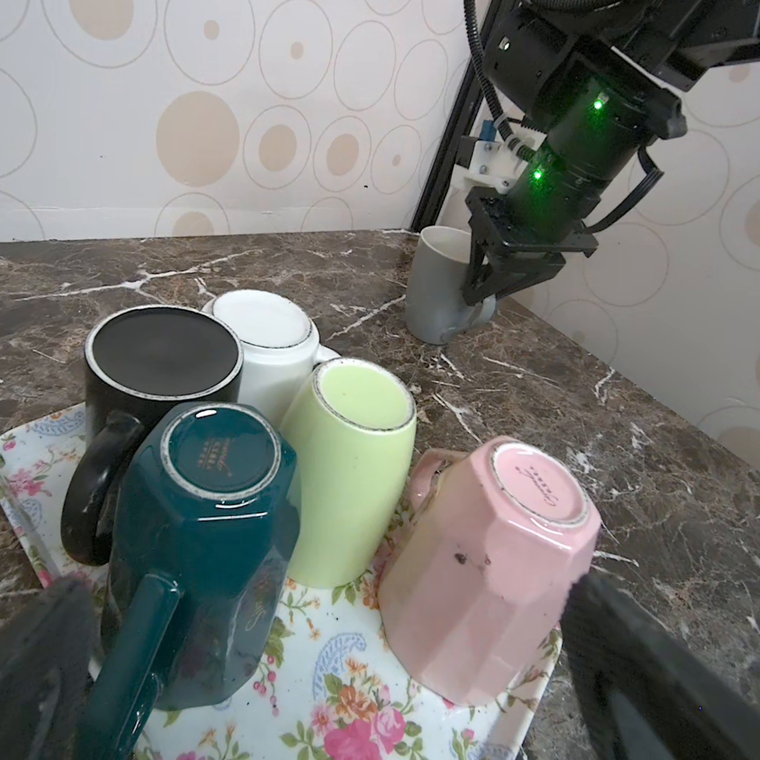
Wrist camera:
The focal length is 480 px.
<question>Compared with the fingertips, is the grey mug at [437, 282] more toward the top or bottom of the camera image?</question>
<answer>top</answer>
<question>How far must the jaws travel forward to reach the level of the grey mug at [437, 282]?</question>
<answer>39.5 centimetres</answer>
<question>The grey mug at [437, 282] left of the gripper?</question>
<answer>no</answer>
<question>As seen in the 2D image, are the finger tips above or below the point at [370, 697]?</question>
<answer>above</answer>
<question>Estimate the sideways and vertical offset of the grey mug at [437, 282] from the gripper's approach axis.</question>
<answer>right by 11.2 centimetres, down by 9.3 centimetres</answer>
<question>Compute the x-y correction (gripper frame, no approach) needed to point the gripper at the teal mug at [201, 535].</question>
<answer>left by 4.4 centimetres, down by 4.8 centimetres</answer>
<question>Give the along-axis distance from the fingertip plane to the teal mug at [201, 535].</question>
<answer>5.8 centimetres</answer>
